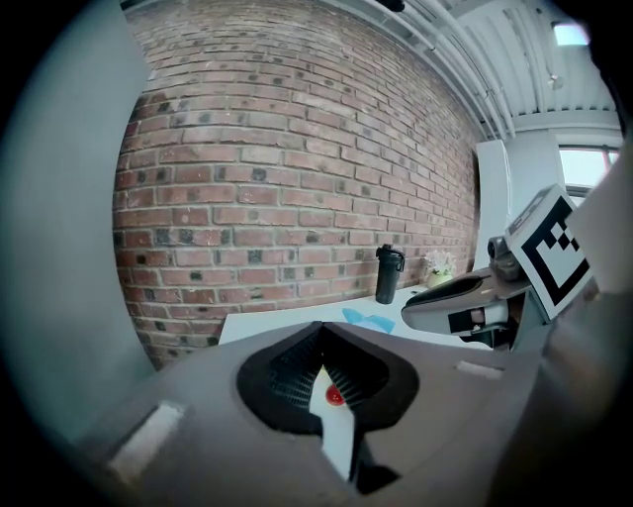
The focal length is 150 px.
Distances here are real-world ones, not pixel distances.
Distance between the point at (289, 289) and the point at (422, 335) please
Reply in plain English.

My estimate is 41.2 cm.

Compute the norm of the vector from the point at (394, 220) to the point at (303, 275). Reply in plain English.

It's about 42.9 cm.

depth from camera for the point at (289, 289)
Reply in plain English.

That's 45.9 cm.

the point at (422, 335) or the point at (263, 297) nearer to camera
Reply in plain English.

The point at (422, 335), it seems.

